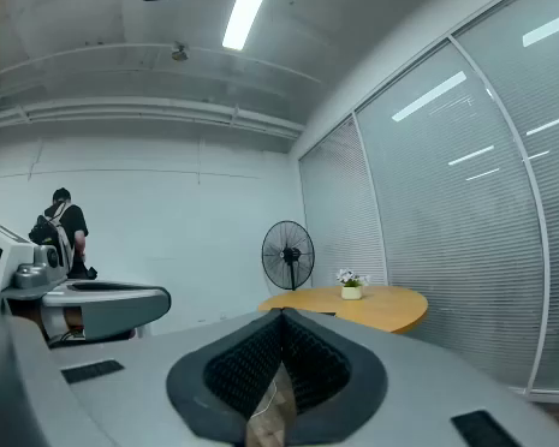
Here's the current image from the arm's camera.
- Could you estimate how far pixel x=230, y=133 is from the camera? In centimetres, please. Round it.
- 252cm
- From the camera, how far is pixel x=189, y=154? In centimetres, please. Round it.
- 222cm
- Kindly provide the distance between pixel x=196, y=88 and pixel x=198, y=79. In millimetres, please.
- 131mm
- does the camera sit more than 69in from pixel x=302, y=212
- Yes
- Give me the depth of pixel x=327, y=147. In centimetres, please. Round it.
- 202cm
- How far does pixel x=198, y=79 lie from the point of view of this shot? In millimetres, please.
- 2118mm
